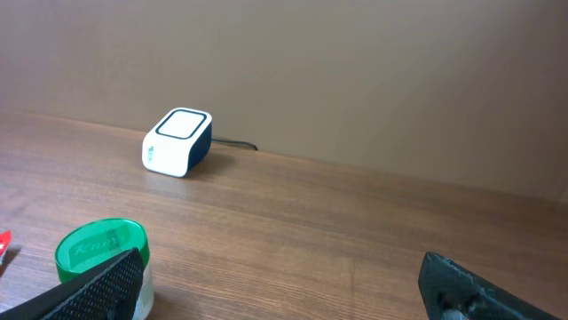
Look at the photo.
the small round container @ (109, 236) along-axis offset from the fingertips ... 116 mm
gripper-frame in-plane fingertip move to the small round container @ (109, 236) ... left: 143 mm and down: 85 mm
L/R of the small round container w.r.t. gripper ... left
